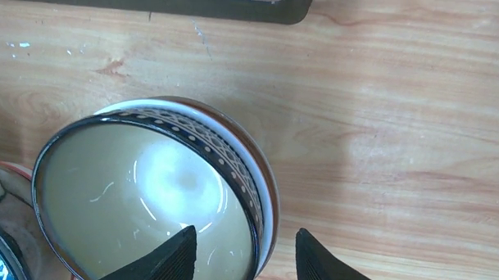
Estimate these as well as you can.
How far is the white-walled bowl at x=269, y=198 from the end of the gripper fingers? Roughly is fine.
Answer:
The gap is 3 cm.
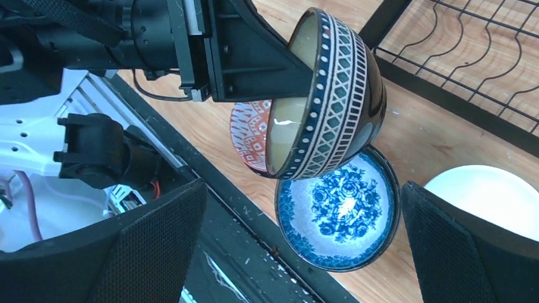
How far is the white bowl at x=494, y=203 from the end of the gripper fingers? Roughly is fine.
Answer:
The gap is 23 cm.
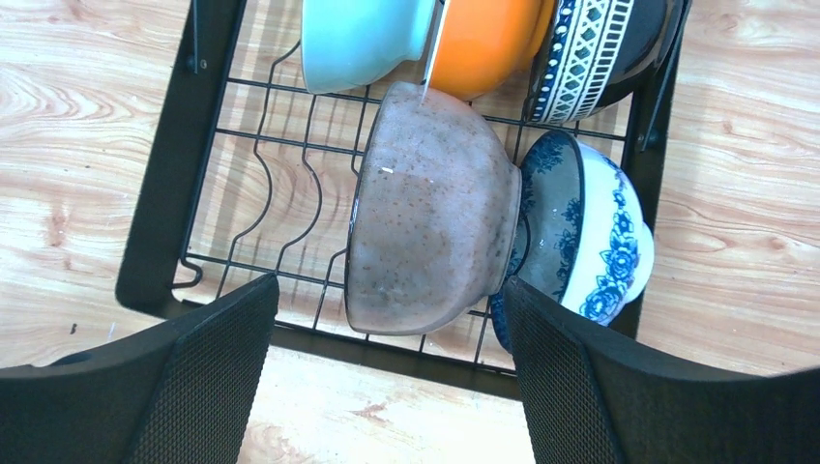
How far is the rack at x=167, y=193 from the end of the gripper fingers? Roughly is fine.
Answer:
The gap is 19 cm.
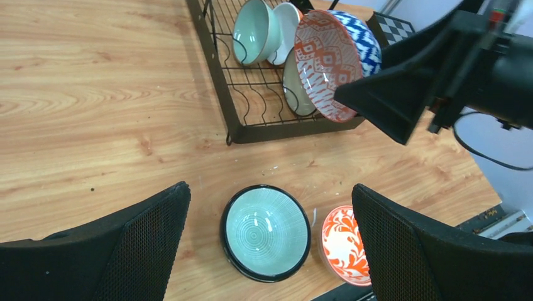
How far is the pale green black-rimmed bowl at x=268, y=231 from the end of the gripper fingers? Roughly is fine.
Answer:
The gap is 24 cm.
